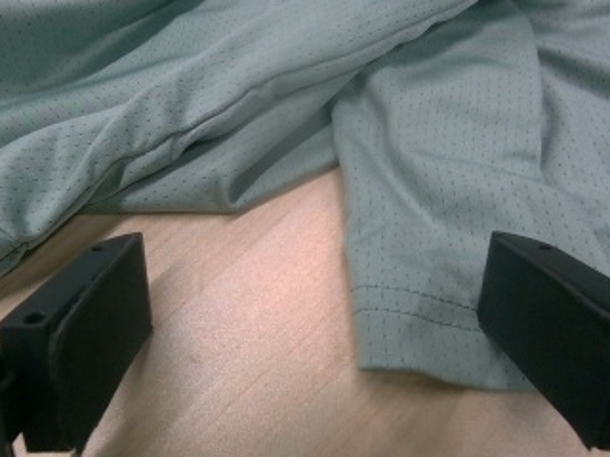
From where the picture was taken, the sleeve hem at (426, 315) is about 9.1 cm away.
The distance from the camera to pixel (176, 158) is 10.2 cm.
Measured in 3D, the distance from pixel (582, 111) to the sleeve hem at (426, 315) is 9.2 cm.
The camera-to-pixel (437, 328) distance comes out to 9.1 cm.
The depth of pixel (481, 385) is 8.8 cm.
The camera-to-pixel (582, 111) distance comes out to 13.4 cm.
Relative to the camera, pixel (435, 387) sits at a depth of 8.8 cm.
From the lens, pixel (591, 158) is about 12.2 cm away.
